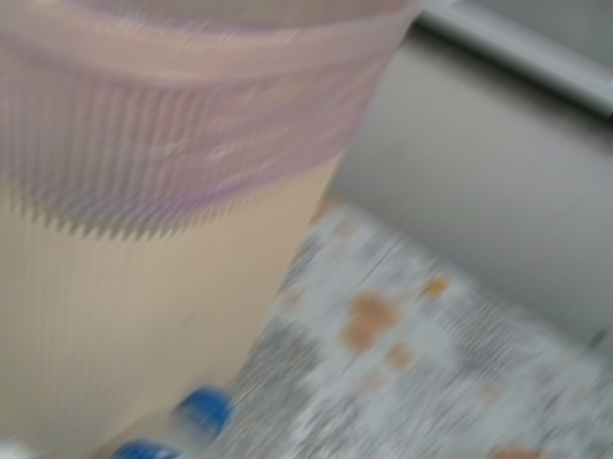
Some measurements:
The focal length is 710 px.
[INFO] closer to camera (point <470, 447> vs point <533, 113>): Point <470, 447>
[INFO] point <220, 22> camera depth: 51.0 cm
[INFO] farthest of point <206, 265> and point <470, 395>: Point <470, 395>
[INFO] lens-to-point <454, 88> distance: 79.0 cm
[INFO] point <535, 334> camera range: 67.9 cm
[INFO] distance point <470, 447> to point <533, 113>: 38.0 cm
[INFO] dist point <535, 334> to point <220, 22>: 41.5 cm
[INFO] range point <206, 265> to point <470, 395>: 31.4 cm
